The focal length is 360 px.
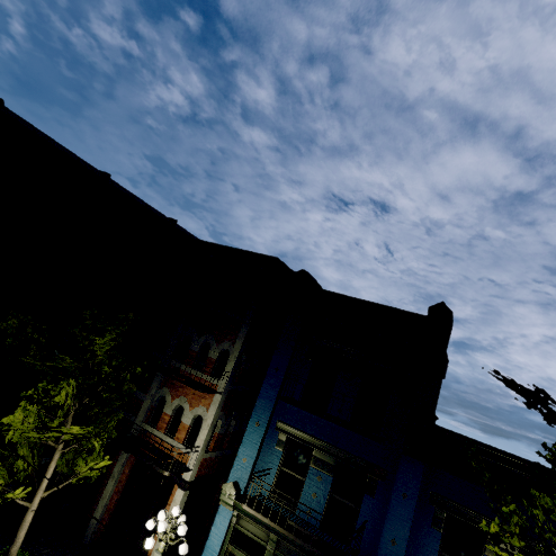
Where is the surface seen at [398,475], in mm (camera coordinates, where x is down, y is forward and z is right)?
(5519, 10369, 3463)

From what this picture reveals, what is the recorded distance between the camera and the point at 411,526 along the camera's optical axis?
32.7ft

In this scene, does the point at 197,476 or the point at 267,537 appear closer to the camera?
the point at 267,537

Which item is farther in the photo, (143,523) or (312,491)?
(143,523)

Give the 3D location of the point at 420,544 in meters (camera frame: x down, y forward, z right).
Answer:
(7.05, 9.89, 3.85)

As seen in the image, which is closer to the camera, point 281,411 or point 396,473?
point 396,473

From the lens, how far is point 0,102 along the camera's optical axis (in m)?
14.3

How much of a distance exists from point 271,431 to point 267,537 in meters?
2.86

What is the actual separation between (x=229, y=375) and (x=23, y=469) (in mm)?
6162

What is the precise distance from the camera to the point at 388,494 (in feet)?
34.6

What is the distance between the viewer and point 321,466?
11550 millimetres

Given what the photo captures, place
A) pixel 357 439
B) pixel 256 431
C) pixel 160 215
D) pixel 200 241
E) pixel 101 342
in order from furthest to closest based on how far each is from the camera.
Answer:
pixel 160 215 → pixel 200 241 → pixel 256 431 → pixel 357 439 → pixel 101 342

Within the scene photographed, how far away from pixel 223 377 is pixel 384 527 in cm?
687

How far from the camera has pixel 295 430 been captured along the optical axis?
1209cm

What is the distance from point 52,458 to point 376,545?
372 inches

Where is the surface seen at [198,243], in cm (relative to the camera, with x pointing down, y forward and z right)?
(-172, 1715, -363)

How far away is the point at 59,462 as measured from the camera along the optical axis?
40.4 feet

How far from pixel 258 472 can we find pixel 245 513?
4.93 ft

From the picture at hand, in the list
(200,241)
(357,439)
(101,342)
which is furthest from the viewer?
(200,241)

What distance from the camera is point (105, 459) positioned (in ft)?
39.7

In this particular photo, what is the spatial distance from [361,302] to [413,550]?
22.5 feet

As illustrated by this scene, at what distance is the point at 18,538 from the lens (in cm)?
1121

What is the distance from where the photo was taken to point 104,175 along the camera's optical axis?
18.4 meters
